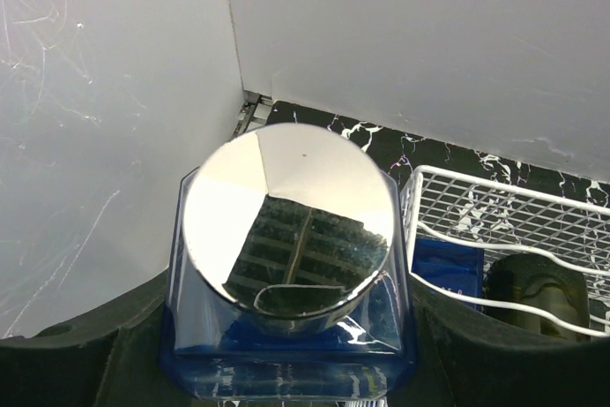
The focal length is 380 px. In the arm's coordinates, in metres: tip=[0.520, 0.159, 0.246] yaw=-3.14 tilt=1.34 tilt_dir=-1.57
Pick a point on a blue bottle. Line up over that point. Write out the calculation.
Blue bottle: pixel (287, 321)
Spot straight below the gripper: (289, 260)
Offset right in the image ~ -0.001 m
Offset up in the image ~ -0.037 m
Image right, in the arm's axes = (cos(yaw), sin(yaw)) = (cos(-3.14), sin(-3.14)) = (-1.000, -0.002)
Image up, in the arm's axes = (-sin(yaw), cos(yaw)) = (0.002, -1.000)
Move = offset right * image right + offset up * image up = -0.001 * (-1.000, -0.002) + (-0.037) * (0.002, -1.000) = (0.001, 0.037) m
New position = tip + move = (0.520, 0.159) + (0.001, 0.037) = (0.521, 0.196) m
Distance to move = sqrt(0.001**2 + 0.037**2) = 0.037 m
Lined up before the move (within 0.02 m)? 0.037 >= 0.02, so no
